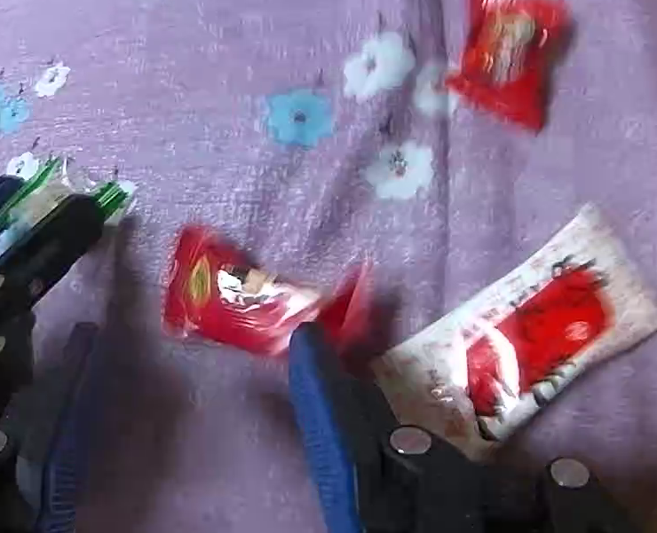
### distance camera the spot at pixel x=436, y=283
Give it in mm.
The camera is 150 millimeters from the spot at pixel x=436, y=283.

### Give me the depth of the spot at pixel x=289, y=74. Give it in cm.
About 17.7 centimeters from the camera.

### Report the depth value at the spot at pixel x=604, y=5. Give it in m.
About 0.146 meters from the camera.

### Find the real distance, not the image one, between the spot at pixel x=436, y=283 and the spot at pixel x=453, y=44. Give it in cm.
About 7.4 centimeters apart.

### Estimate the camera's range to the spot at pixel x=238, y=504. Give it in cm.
Somewhere near 15.3 centimeters.

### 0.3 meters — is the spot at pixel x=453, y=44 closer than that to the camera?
yes

